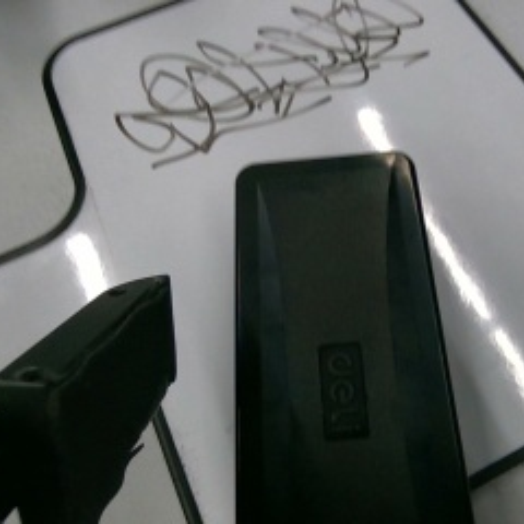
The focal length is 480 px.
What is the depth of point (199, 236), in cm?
15.3
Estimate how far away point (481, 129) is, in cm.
16.5
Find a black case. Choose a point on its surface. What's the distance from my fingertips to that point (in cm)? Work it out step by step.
Where the fingertips would meet: at (368, 289), depth ≈ 11.2 cm
Black case: at (350, 457), depth ≈ 10.0 cm
Forward = object depth - fingertip depth = 10.0 - 11.2 = -1.2 cm
Right of the fingertips ≈ -0.5 cm
Down from the fingertips ≈ 3.5 cm
Total distance = √(forward² + right² + down²) = √((-1.2)² + (-0.5)² + 3.5²) = 3.7 cm
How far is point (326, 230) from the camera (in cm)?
12.0
